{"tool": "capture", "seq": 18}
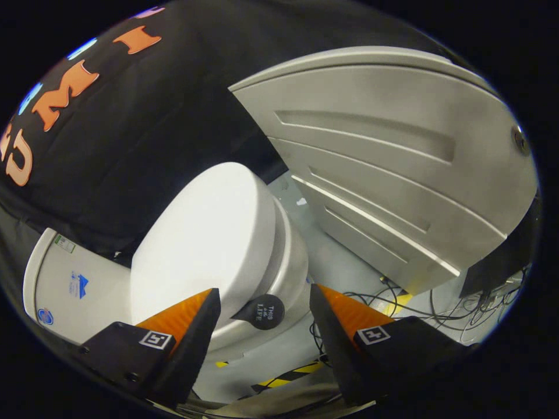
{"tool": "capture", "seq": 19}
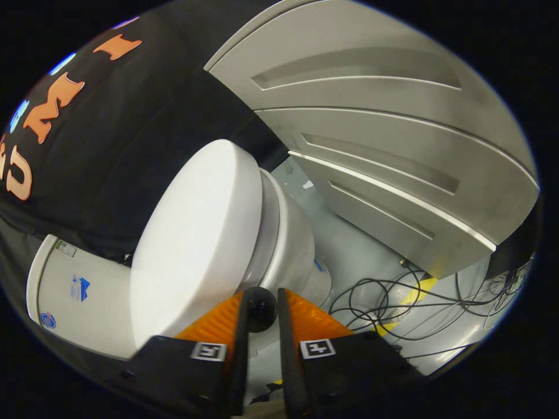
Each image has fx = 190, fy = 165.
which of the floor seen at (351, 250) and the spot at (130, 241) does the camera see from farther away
the spot at (130, 241)

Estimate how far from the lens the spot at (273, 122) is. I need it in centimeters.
29.2 centimeters

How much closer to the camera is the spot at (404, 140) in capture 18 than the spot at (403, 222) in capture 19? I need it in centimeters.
11.5 centimeters

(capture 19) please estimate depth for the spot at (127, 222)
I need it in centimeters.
81.6 centimeters

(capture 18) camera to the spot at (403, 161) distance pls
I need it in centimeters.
13.5 centimeters

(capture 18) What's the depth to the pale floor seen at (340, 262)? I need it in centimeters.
50.8 centimeters

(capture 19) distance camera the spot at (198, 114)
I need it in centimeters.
69.6 centimeters

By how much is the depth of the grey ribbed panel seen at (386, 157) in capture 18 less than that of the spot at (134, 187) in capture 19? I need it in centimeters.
58.4 centimeters

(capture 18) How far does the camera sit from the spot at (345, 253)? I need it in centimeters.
52.0 centimeters

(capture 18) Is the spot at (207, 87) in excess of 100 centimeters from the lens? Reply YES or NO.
NO

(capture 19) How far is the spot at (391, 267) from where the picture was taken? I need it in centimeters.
36.6 centimeters

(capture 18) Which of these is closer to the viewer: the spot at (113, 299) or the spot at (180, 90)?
the spot at (113, 299)

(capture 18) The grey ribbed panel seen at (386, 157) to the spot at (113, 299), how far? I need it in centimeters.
58.2 centimeters

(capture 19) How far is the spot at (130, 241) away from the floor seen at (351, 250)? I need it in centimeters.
119.6 centimeters

